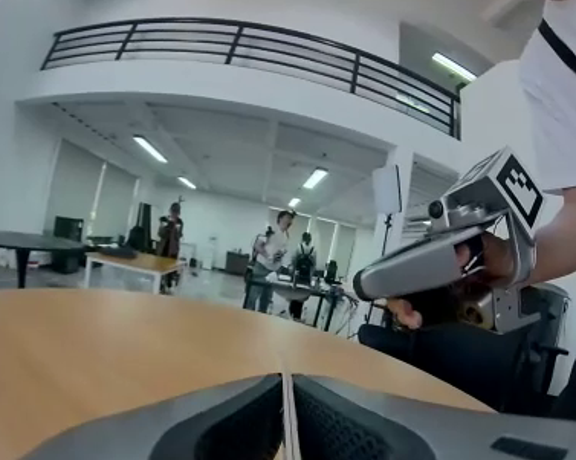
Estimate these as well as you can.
further back: point (81, 314) or point (332, 230) = point (332, 230)
point (312, 332) depth from viewpoint (metres) = 0.50
point (364, 63) depth (from camera) (metres) = 2.57
proximity winner point (356, 205) vs point (226, 129) = point (226, 129)
measured depth of point (87, 268) (metres) = 2.05
